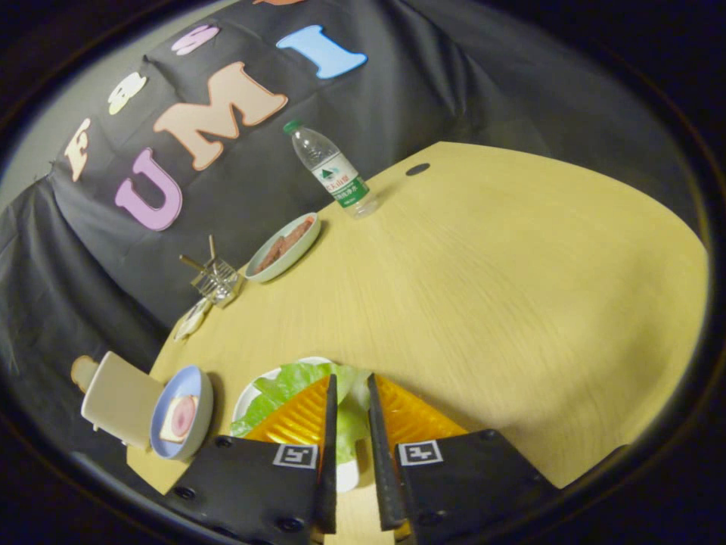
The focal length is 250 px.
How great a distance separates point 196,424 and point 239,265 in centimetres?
73.5

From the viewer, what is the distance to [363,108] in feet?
1.859

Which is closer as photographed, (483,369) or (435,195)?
(483,369)

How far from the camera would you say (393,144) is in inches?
24.45

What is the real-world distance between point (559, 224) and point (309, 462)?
253mm

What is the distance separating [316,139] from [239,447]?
1.433 ft

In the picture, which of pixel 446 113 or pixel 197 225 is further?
pixel 197 225

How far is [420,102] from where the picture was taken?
21.34 inches

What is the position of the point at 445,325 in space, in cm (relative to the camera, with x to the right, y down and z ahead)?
(6.1, 4.4, 17.1)

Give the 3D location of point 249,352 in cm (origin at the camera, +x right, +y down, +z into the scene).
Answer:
(-16.0, 12.8, 30.6)

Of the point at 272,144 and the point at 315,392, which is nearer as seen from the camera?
the point at 315,392

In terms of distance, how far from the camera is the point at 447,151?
1.580 feet

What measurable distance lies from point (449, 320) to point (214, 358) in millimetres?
403

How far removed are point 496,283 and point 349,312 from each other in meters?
0.145

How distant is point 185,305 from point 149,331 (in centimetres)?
25.7

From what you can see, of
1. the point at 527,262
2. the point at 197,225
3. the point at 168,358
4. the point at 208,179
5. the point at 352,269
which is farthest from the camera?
the point at 197,225

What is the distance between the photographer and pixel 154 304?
32.10 inches

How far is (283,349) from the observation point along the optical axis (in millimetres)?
266

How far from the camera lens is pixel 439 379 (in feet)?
0.459

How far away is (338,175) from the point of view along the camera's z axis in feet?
1.245

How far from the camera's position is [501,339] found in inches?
5.34

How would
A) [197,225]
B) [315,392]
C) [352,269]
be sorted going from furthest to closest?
[197,225] > [352,269] > [315,392]

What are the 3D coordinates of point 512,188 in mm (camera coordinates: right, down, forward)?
(180, -117, 244)
